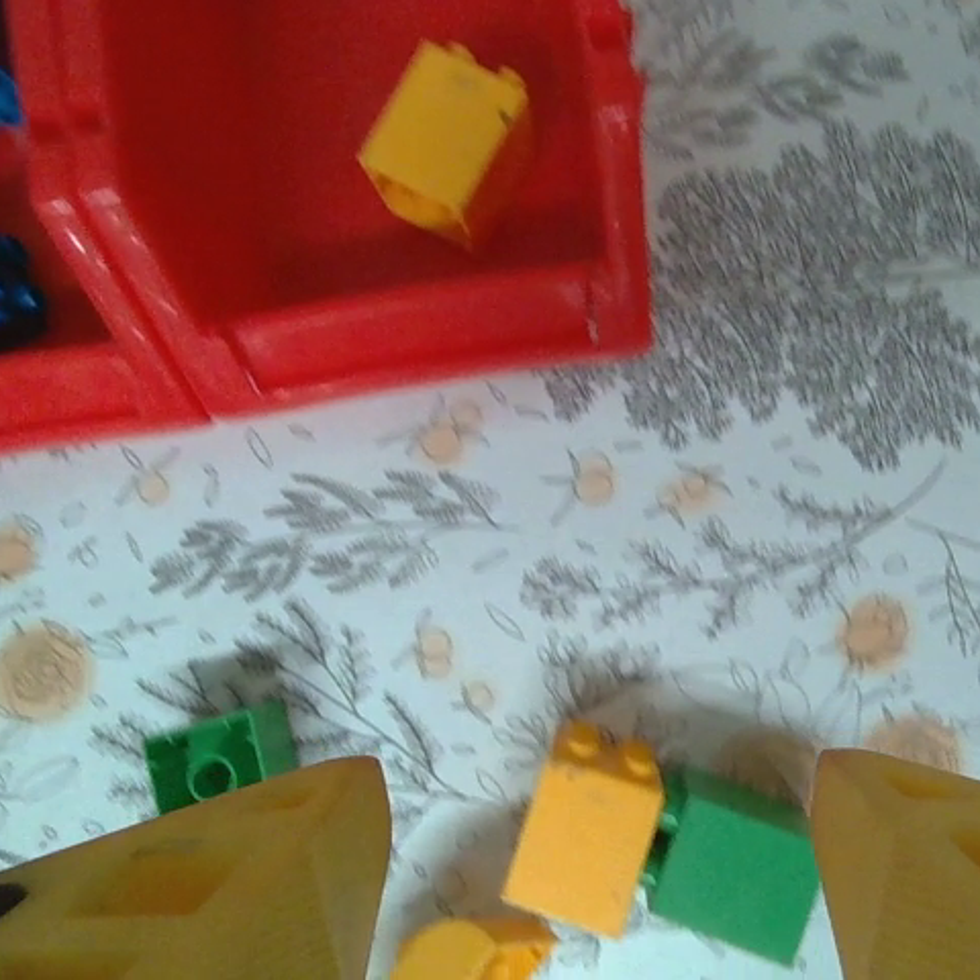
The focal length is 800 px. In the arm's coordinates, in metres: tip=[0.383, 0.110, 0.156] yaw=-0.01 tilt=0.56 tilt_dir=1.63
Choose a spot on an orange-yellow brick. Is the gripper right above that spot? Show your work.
Orange-yellow brick: pixel (593, 817)
Where the gripper would land: (617, 670)
Gap right in the picture: about -0.007 m
Gap up in the picture: about -0.033 m
Picture right, in the arm's axes = (cos(yaw), sin(yaw)) = (cos(-0.01), sin(-0.01)) = (1.000, -0.010)
Picture up, in the arm's axes = (-sin(yaw), cos(yaw)) = (0.010, 1.000)
Move = gap right * picture right + gap up * picture up = -0.007 * (1.000, -0.010) + (-0.033) * (0.010, 1.000) = (-0.007, -0.033) m
Target = tip + move = (0.383, 0.110) + (-0.007, -0.033) = (0.376, 0.077) m
Length of the move = sqrt((-0.007)^2 + (-0.033)^2) = 0.034 m
Lined up (within 0.02 m)? 0.034 >= 0.02, so no
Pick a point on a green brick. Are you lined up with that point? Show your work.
Green brick: pixel (733, 866)
Where the gripper would land: (617, 670)
Gap right in the picture: about 0.028 m
Gap up in the picture: about -0.046 m
Picture right, in the arm's axes = (cos(yaw), sin(yaw)) = (cos(-0.01), sin(-0.01)) = (1.000, -0.010)
Picture up, in the arm's axes = (-sin(yaw), cos(yaw)) = (0.010, 1.000)
Move = gap right * picture right + gap up * picture up = 0.028 * (1.000, -0.010) + (-0.046) * (0.010, 1.000) = (0.028, -0.046) m
Target = tip + move = (0.383, 0.110) + (0.028, -0.046) = (0.411, 0.064) m
Length of the move = sqrt(0.028^2 + (-0.046)^2) = 0.054 m
Lined up (within 0.02 m)? 0.054 >= 0.02, so no
